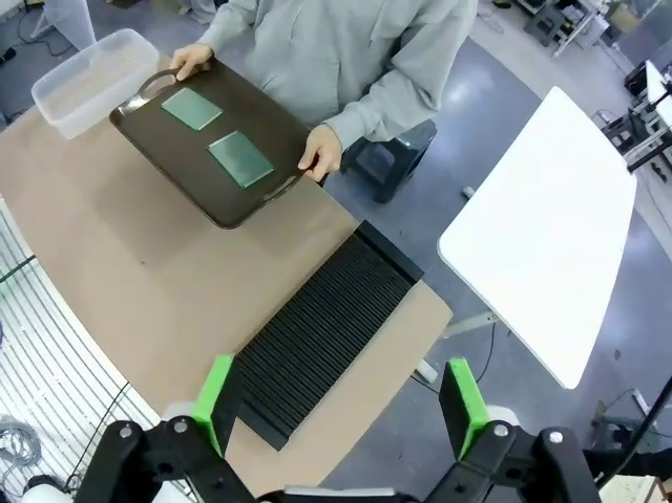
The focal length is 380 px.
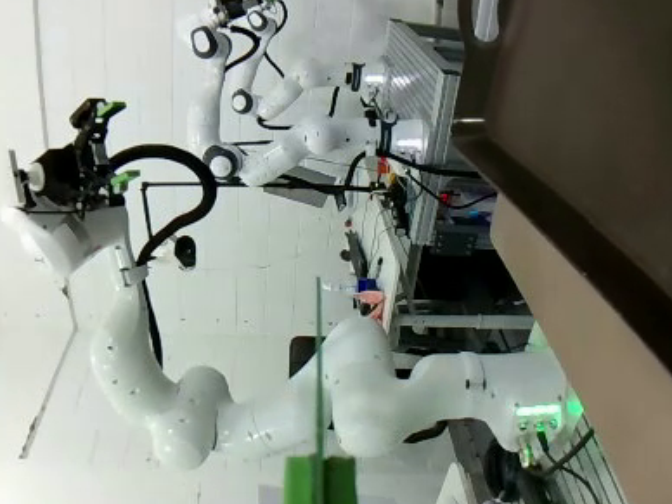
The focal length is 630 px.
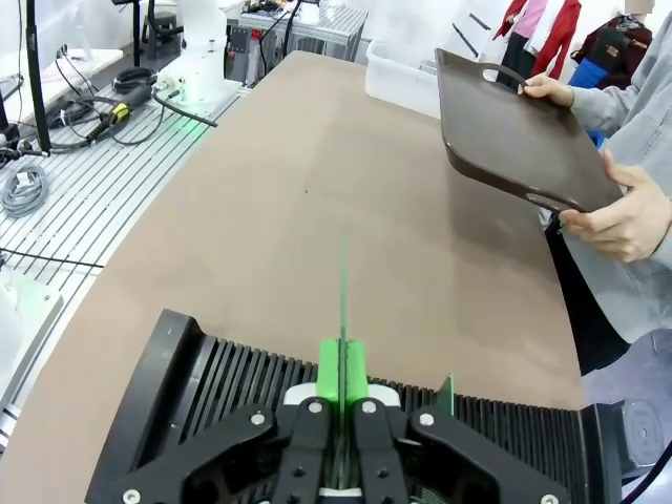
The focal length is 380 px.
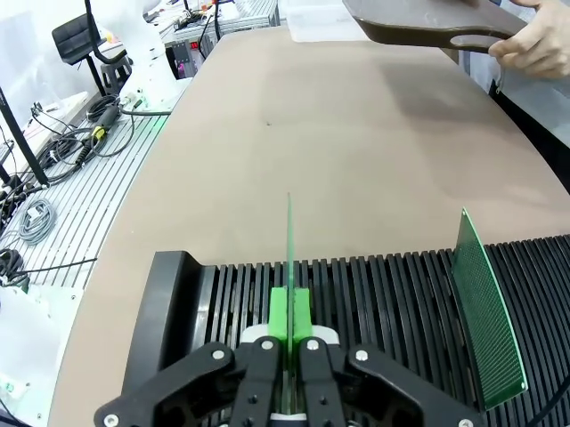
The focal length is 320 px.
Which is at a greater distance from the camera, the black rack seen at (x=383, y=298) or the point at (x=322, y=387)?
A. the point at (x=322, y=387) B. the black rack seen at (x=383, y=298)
B.
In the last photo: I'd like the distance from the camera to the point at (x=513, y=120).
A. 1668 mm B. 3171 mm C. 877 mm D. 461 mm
D.
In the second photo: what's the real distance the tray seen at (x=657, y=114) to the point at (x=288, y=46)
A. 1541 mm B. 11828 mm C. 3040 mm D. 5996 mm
C.
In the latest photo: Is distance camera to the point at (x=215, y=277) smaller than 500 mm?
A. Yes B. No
A.
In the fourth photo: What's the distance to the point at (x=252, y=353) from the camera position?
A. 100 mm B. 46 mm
A.
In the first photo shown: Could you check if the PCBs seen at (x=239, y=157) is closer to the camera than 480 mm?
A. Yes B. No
B.
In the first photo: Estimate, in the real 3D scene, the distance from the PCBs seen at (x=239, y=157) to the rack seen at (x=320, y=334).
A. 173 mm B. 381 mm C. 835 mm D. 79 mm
B.
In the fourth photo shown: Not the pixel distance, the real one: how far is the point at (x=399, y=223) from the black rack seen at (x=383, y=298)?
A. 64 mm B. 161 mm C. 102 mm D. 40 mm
C.
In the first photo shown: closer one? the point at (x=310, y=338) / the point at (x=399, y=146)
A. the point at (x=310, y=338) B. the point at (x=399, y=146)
A.
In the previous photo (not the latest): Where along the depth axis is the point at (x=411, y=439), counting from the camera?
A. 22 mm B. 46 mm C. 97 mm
C.
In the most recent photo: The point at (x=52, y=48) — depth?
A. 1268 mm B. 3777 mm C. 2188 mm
C.
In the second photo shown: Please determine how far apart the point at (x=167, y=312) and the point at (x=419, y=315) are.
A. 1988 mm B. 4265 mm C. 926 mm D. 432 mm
A.
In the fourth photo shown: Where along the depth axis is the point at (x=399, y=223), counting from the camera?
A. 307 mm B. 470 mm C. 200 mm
A.
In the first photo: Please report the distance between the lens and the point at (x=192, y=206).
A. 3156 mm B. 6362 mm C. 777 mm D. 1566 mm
C.
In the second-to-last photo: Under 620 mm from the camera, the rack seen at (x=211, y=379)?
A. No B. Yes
B.
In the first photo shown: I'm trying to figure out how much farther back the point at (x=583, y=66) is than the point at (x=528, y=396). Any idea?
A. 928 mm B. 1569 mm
B.
